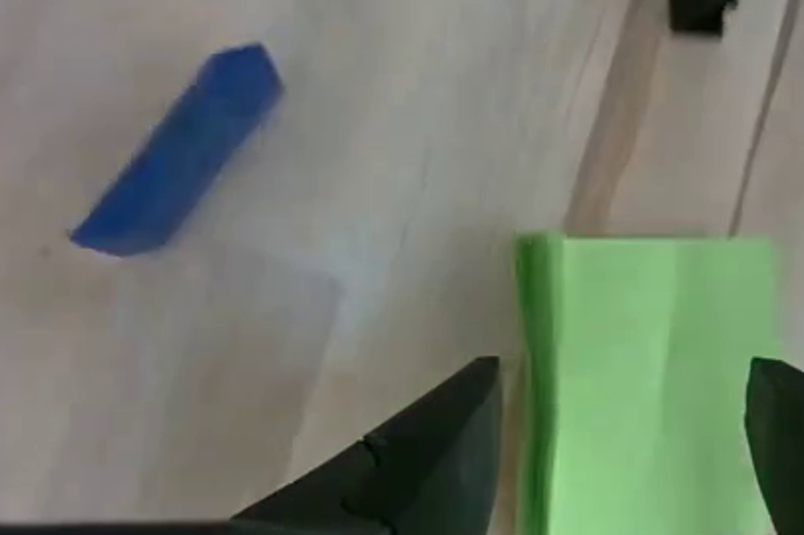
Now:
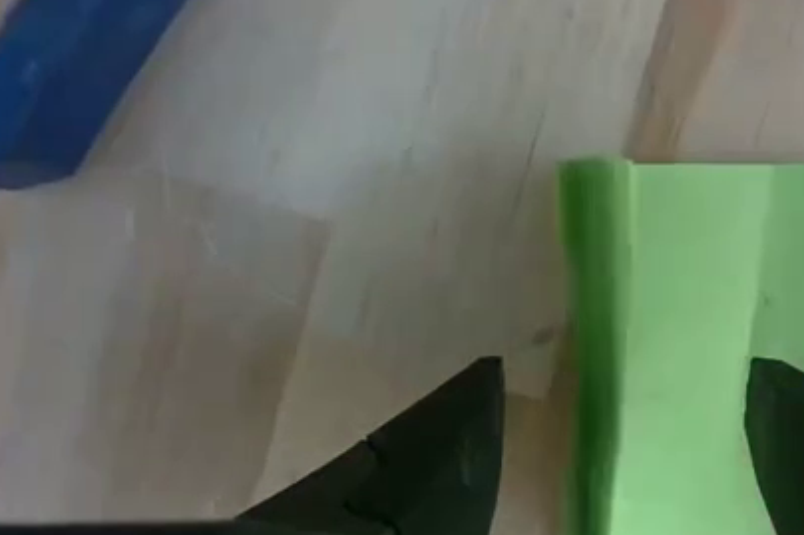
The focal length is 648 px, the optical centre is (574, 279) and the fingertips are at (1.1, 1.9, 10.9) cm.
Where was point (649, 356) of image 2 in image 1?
[583, 386]
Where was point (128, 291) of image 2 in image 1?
[196, 330]
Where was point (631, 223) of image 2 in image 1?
[566, 282]
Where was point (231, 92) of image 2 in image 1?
[282, 187]
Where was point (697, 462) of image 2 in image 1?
[623, 466]
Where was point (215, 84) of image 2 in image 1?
[271, 182]
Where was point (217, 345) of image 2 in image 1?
[257, 372]
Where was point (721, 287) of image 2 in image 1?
[638, 329]
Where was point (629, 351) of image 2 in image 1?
[569, 377]
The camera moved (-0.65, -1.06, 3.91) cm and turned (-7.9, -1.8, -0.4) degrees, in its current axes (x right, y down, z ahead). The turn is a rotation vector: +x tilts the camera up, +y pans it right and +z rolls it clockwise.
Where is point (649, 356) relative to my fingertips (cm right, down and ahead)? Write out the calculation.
Same point in image 1: (583, 386)
Lens distortion: small
Corrected for the turn = (583, 386) rotated by (7.9, 1.8, 0.4) degrees = (603, 296)
Shift in y = 296 − 356 = -60 px
Pixels from centre = 296 − 279 = 17 px
Depth = (focal length × move down − pixels from centre × move ahead) / shift = (648 × (-1.06) − 17 × 3.91) / (-60) = (-686.88 − 66.47) / (-60) = -753.35 / (-60) = 12.6 cm
Right of the camera = (x − centre x) × depth / focal length = (649 − 574) × 12.6 / 648 = 1.5 cm
Down from the camera = (y − centre y) × depth / focal length = (356 − 279) × 12.6 / 648 = 1.5 cm
From the fingertips = (right, down, depth) − fingertips = (1.5, 1.5, 12.6) − (1.1, 1.9, 10.9) = (0.4, -0.4, 1.7) cm
Is that point where the fingertips would close? no
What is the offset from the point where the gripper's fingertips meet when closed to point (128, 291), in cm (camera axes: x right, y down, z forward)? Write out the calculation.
Same point in image 1: (196, 330)
Lens distortion: small
Corrected for the turn = (196, 330) rotated by (7.9, 1.8, 0.4) degrees = (223, 238)
Shift in x = 223 − 128 = 95 px
Pixels from centre = 223 − 574 = -351 px
Depth = (focal length × move right − pixels from centre × move ahead) / shift = (648 × (-0.65) − (-351) × 3.91) / 95 = (-421.2 − (-1372.41)) / 95 = 951.21 / 95 = 10.0 cm
Right of the camera = (x − centre x) × depth / focal length = (128 − 574) × 10.0 / 648 = -6.9 cm
Down from the camera = (y − centre y) × depth / focal length = (291 − 279) × 10.0 / 648 = 0.2 cm
From the fingertips = (right, down, depth) − fingertips = (-6.9, 0.2, 10.0) − (1.1, 1.9, 10.9) = (-8.0, -1.7, -0.9) cm
Is that point where the fingertips would close? no
